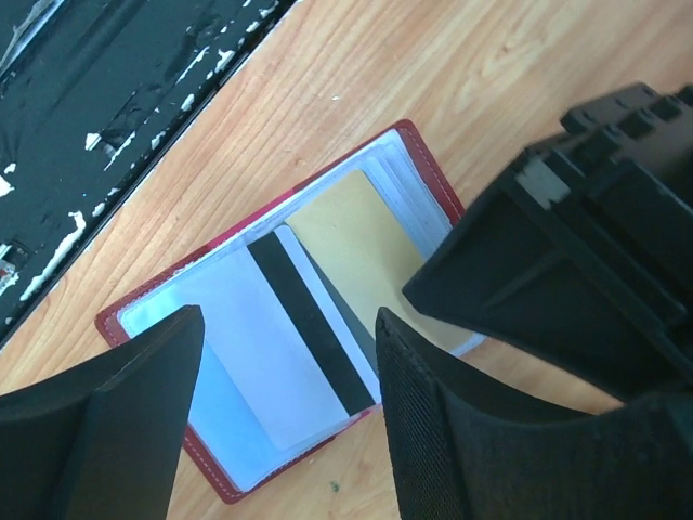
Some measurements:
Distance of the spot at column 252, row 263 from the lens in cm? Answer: The camera is 18.7 cm from the spot at column 252, row 263.
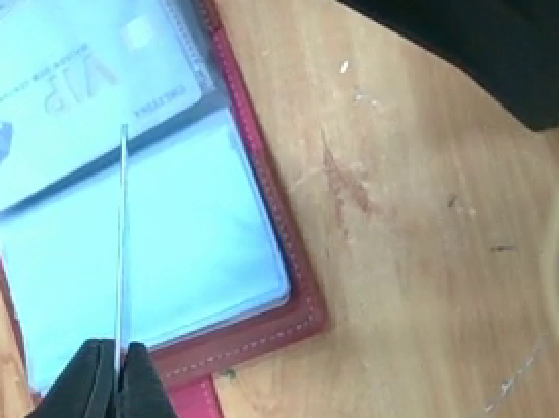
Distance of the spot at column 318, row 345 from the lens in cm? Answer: The camera is 26.0 cm from the spot at column 318, row 345.
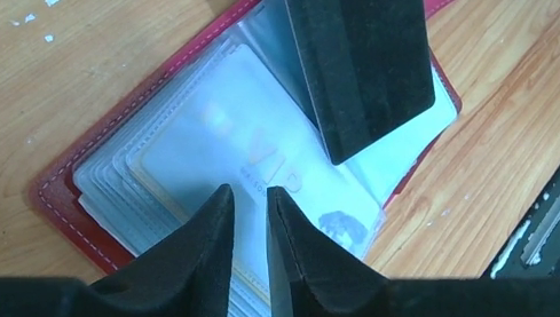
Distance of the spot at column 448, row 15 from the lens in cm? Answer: The camera is 23.7 cm from the spot at column 448, row 15.
